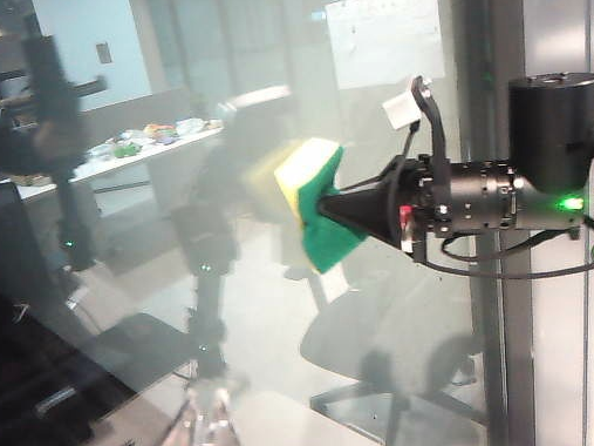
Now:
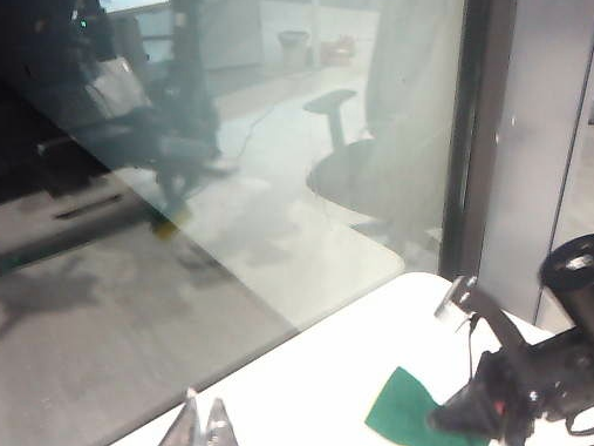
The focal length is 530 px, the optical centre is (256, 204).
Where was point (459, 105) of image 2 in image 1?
[483, 318]
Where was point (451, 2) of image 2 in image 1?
hidden
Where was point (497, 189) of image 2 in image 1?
[538, 395]
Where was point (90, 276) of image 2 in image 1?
out of view
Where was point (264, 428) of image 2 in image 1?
out of view
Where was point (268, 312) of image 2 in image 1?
out of view
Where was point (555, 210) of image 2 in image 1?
[584, 387]
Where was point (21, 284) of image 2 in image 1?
out of view
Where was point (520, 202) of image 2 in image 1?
[557, 396]
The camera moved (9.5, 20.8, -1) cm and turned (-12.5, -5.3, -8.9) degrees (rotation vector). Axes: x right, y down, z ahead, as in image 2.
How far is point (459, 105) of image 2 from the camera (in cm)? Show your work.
In image 1: (483, 318)
Lens distortion: small
Corrected for the turn = (483, 318) rotated by (12.5, 5.3, 8.9) degrees = (523, 241)
Shift in y = 241 − 105 = 136 px
Pixels from centre = 241 − 204 = 37 px
Depth = (focal length × move down − pixels from centre × move ahead) ÷ shift = (530 × 20.8 − 37 × (-1)) ÷ 136 = (11024 − (-37)) ÷ 136 = 11061 ÷ 136 = 81.3 cm
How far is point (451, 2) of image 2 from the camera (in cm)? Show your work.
In image 1: hidden, so can't triangulate
Depth ≈ 78.8 cm
